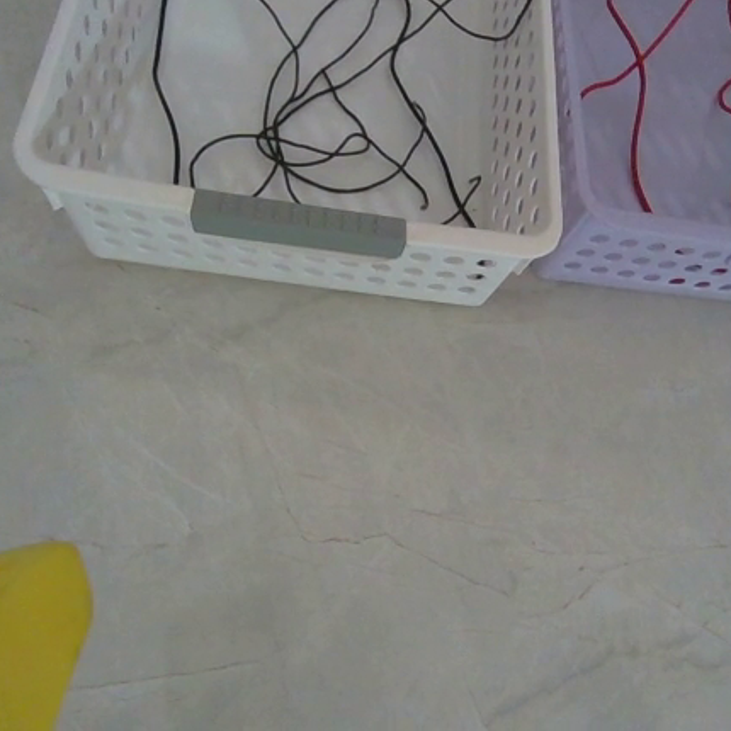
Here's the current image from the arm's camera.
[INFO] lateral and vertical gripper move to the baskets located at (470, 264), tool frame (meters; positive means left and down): (-0.023, 0.031)
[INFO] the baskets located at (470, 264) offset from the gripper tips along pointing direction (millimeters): 203
